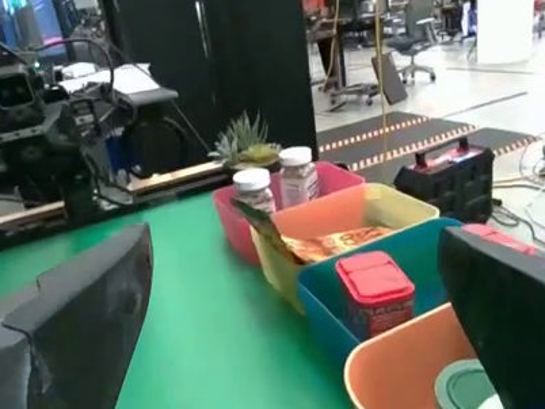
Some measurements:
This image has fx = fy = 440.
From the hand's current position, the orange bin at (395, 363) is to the right.
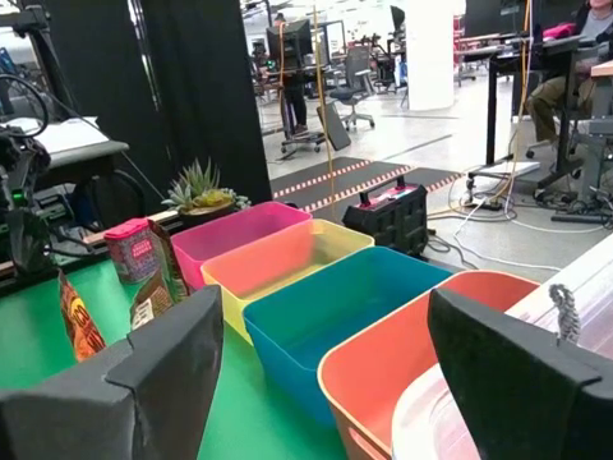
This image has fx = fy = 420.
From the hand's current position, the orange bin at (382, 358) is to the right.
